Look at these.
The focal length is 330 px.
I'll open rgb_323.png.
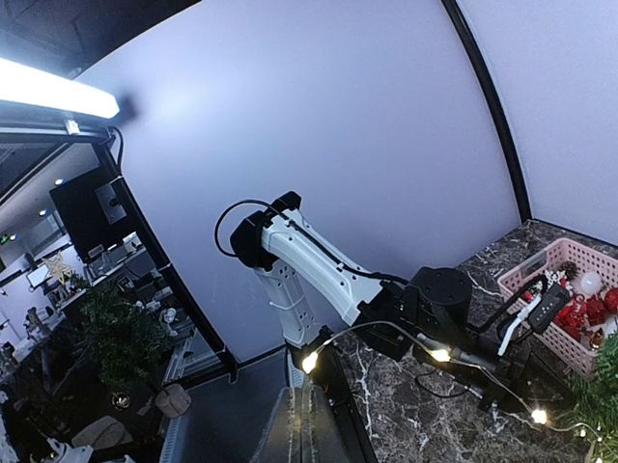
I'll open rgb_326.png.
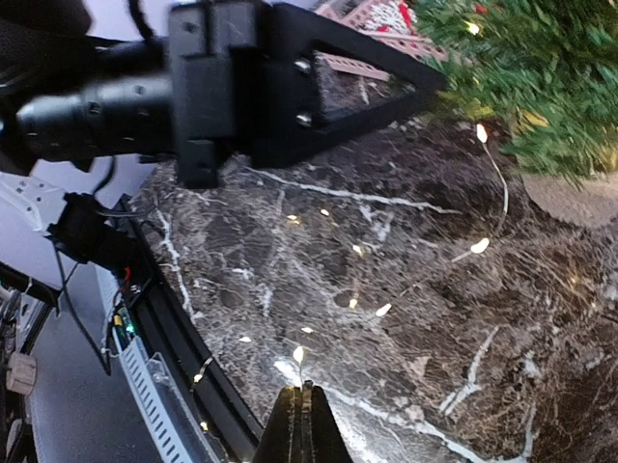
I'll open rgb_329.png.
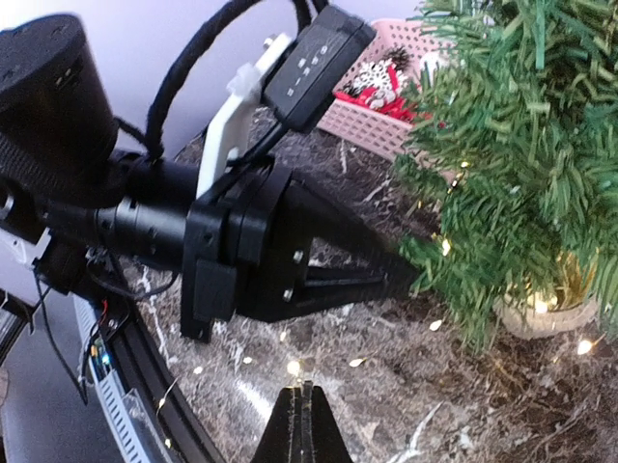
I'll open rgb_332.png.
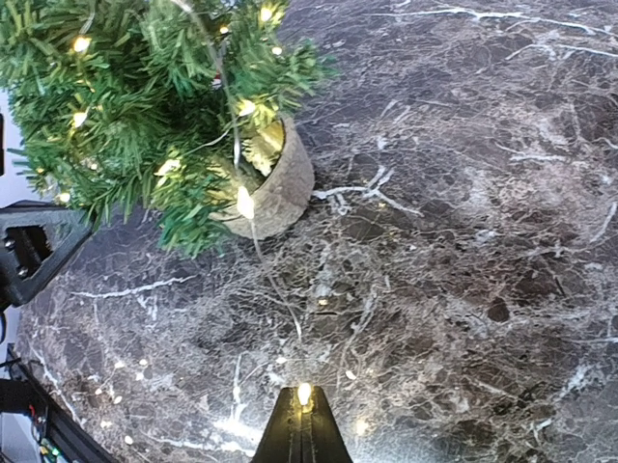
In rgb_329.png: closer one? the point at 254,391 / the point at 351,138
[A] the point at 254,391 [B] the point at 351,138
A
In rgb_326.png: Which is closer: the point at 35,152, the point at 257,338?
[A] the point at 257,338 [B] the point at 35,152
B
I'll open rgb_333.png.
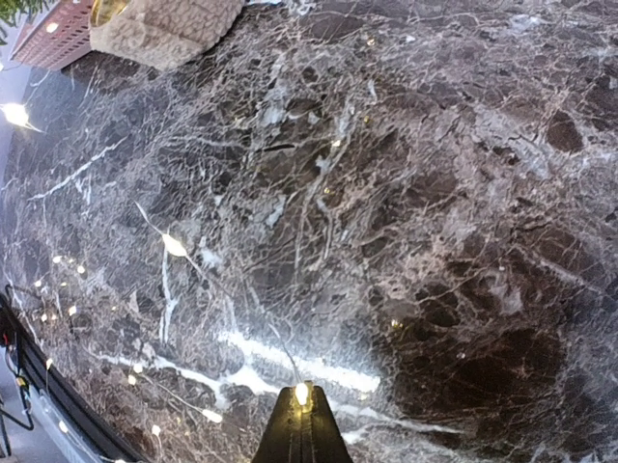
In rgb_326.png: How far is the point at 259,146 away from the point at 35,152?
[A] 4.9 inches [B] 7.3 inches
A
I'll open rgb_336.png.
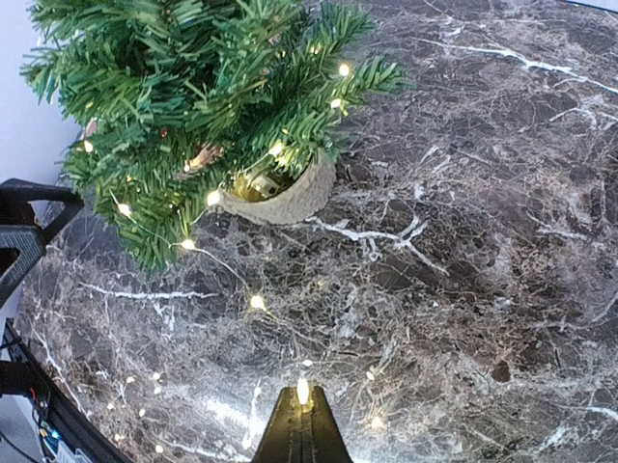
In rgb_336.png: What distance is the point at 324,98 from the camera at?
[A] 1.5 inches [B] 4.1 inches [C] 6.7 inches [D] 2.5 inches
C
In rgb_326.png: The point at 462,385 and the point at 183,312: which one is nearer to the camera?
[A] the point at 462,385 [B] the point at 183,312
A
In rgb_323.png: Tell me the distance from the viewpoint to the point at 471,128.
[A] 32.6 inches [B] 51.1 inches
A
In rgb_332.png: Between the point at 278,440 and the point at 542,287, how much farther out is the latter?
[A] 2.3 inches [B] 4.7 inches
B
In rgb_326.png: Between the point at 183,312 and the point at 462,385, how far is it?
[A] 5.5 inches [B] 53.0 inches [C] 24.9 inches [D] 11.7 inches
D
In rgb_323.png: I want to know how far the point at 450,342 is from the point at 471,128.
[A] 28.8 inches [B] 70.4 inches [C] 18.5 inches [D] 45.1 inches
A
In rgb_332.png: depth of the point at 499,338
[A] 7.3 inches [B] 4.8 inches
A
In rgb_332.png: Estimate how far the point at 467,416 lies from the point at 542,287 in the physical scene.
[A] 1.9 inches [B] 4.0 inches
B
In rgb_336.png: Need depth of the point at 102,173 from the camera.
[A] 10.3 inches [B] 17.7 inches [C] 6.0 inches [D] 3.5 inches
C
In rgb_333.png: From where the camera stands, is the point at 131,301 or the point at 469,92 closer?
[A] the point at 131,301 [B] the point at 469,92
B
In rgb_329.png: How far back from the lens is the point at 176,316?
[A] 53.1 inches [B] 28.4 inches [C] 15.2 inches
C
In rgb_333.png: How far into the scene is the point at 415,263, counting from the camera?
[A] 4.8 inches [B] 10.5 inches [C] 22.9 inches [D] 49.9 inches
A
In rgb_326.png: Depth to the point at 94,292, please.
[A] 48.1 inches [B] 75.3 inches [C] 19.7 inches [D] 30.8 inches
C
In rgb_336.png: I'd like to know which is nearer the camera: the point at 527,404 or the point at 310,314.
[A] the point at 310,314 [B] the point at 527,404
B
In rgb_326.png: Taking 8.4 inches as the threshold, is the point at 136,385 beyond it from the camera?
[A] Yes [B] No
A
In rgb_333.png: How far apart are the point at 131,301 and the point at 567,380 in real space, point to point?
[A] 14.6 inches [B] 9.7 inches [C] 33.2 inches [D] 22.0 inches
B
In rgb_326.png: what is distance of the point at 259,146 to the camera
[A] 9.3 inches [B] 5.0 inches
B
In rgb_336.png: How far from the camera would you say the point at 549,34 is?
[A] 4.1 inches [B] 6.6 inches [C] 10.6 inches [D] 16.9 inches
C
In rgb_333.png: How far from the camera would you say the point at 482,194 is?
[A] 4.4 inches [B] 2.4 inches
A
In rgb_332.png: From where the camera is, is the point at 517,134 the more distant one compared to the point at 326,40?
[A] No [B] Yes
A
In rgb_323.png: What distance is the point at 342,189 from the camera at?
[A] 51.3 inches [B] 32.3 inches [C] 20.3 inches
B
